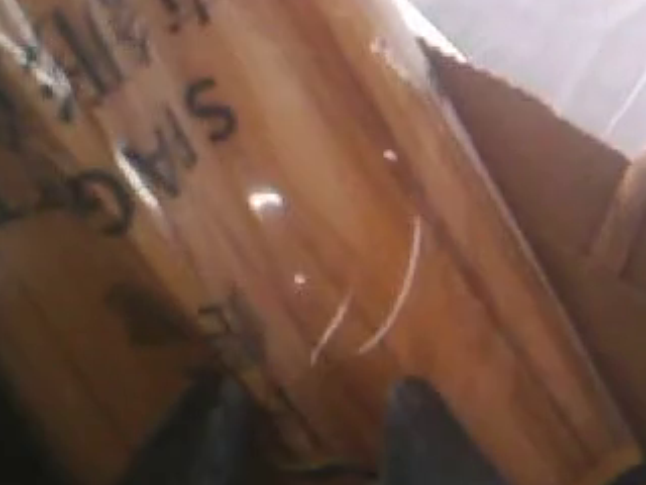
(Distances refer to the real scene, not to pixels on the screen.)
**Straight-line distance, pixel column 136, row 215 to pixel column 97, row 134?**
10 millimetres

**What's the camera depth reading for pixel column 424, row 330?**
125 millimetres

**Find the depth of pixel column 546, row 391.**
135 millimetres

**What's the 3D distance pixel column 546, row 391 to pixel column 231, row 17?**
65 millimetres

